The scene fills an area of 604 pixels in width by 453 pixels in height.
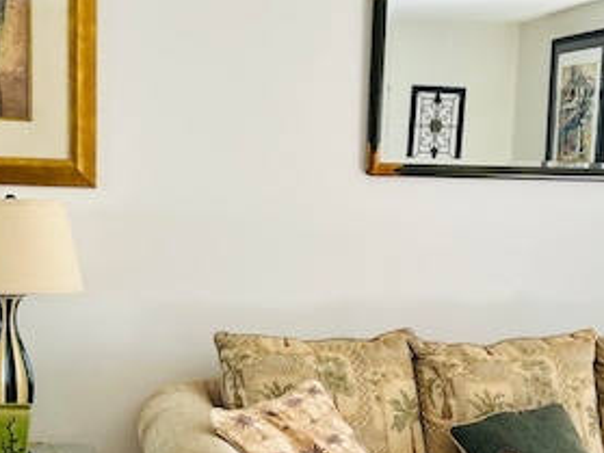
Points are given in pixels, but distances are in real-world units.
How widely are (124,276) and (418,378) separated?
2.95ft

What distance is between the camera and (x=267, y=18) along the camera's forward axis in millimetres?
3059

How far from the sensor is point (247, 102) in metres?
3.05

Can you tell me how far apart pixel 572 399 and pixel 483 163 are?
788 mm

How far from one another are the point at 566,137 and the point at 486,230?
381 millimetres

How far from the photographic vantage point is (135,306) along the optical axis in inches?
117

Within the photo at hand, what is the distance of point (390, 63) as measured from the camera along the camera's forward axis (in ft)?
10.3

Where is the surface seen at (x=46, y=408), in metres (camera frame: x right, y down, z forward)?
(-0.75, 0.53, 2.92)

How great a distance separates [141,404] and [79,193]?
2.11 feet

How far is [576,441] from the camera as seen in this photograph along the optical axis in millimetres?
2715

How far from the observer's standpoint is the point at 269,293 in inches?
121

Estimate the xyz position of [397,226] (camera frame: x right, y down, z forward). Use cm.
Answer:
(29, 0, 318)

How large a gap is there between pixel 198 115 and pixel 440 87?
750mm

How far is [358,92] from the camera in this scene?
124 inches

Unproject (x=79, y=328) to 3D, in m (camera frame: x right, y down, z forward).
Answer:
(-0.65, 0.30, 2.94)

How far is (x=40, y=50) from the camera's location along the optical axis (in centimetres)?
290

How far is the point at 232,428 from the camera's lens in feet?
7.80

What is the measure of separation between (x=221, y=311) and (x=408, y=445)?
0.70 m
